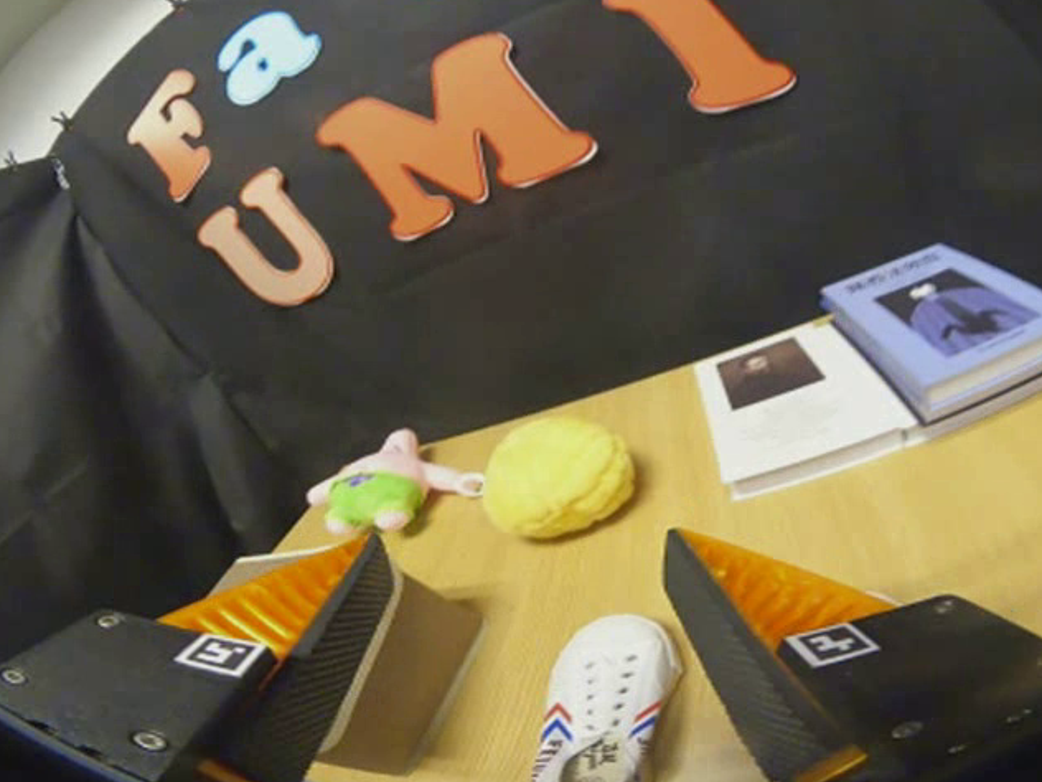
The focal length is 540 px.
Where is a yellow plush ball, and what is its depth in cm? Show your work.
Position in the image: (556, 464)
Opposite edges: (482, 497), (627, 454)
Size in the image = sqrt((627 - 482)**2 + (497 - 454)**2) = 151 px
Physical size ~ 13.9 cm
Distance = focal length * physical size / size in the image = 540 * 13.9 / 151 = 49.7 cm
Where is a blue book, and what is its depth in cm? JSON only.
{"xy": [960, 329], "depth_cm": 32.7}
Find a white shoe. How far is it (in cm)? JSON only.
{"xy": [615, 670], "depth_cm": 26.9}
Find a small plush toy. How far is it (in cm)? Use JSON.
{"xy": [373, 494], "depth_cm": 61.9}
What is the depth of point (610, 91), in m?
0.66
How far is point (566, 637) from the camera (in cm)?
36.4
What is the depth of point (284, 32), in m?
0.68
